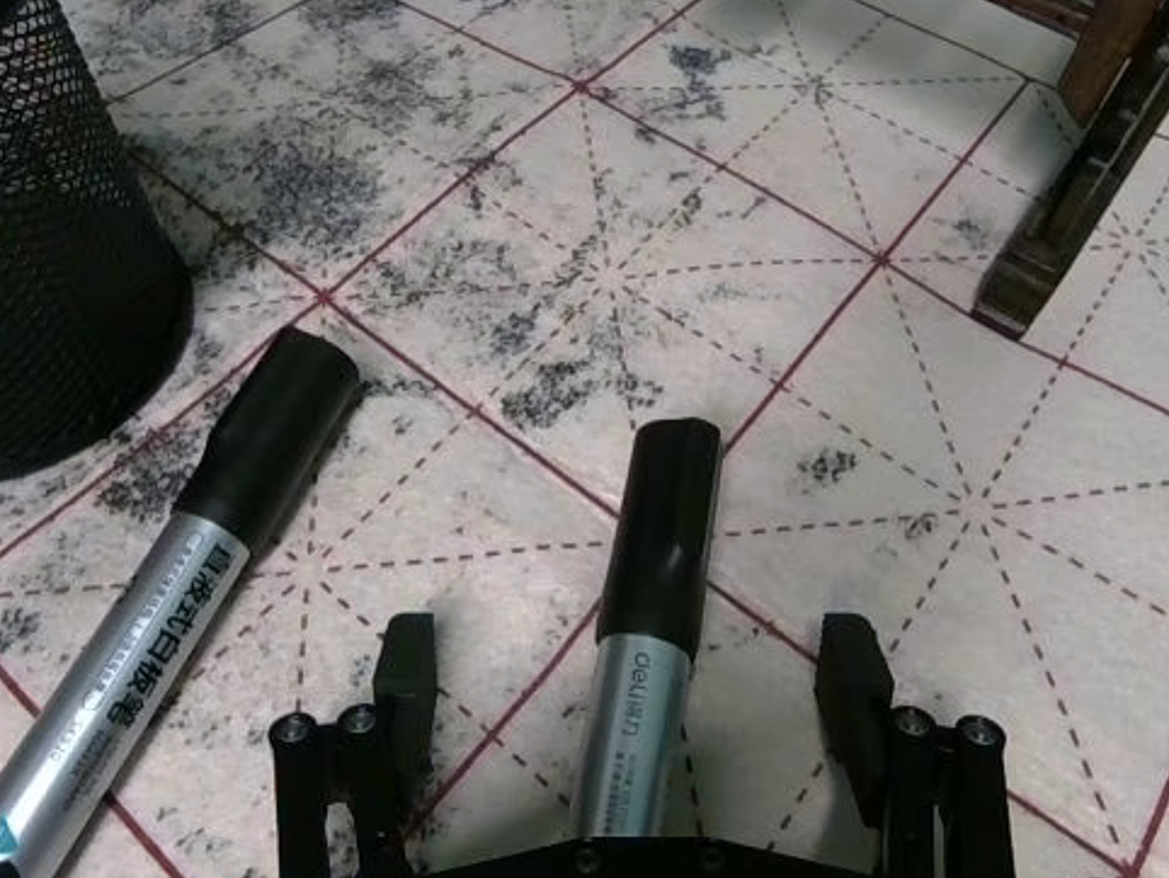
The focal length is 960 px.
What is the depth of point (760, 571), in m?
0.19
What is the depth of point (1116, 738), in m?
0.17
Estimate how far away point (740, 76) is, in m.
0.28
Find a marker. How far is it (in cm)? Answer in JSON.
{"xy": [275, 432], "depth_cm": 19.0}
